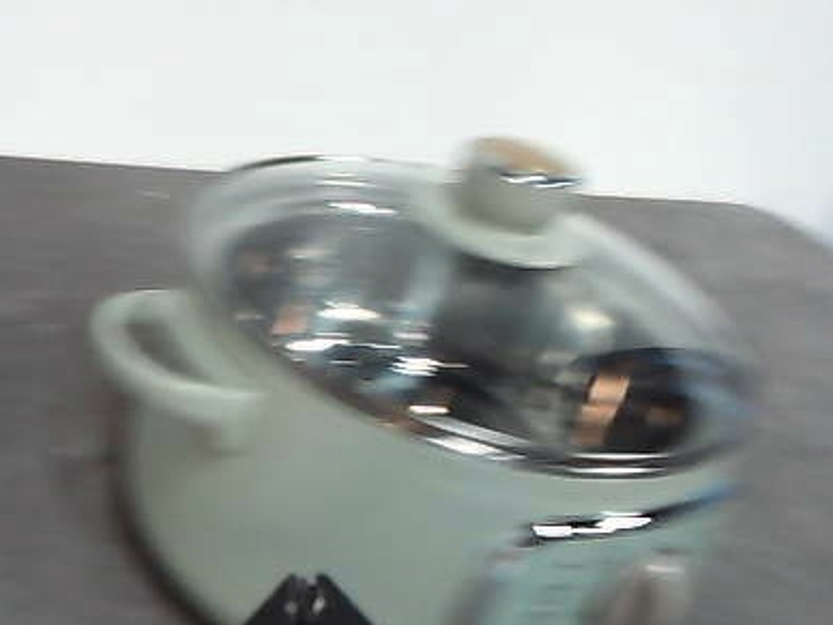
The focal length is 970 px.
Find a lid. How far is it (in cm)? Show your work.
Pixel: (458, 280)
Endpoints: (209, 189), (746, 397)
Apparent size = √((746 − 209)² + (397 − 189)²) = 576 px
True size ≈ 23.0 cm
Distance from the camera = focal length × true size ÷ apparent size = 970 × 23.0 ÷ 576 = 38.7 cm
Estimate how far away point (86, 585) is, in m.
0.402
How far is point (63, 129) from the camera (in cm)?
74.1
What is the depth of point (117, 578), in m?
0.408
